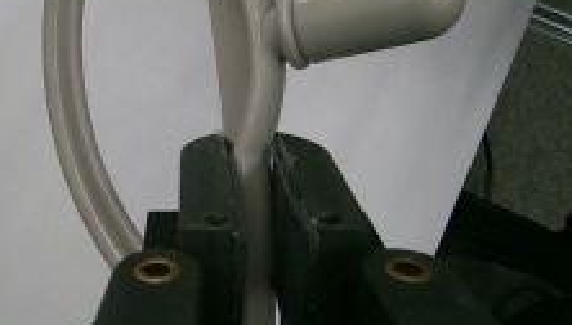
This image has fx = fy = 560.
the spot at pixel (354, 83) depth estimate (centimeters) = 42.7
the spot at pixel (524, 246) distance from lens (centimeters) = 61.1
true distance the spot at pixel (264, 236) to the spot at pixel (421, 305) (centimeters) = 3.0
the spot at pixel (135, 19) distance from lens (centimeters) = 42.7
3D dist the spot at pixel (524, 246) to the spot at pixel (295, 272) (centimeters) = 58.4
